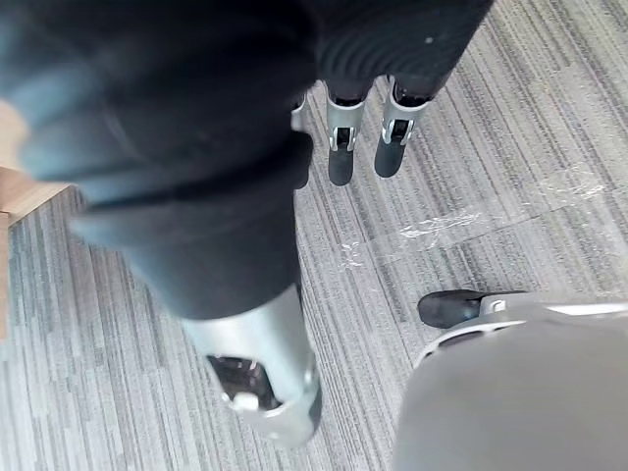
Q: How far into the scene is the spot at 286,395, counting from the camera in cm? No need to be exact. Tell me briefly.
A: Roughly 6 cm from the viewpoint.
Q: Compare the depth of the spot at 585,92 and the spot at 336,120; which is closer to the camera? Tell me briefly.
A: Going with the spot at 336,120.
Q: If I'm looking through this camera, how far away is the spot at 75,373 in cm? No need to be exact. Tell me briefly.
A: 93 cm, roughly.
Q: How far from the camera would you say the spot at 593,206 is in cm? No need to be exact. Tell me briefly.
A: 47 cm from the camera.
